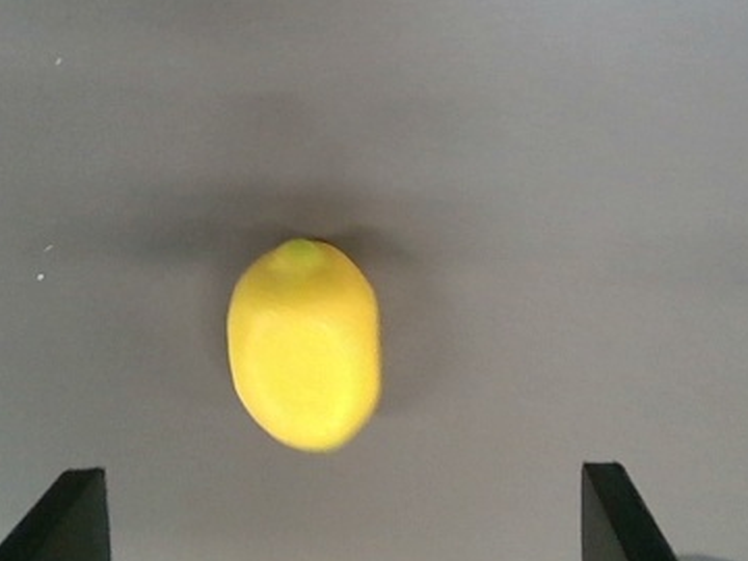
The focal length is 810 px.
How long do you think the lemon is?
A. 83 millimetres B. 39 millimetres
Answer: A.
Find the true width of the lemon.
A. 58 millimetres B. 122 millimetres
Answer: A.
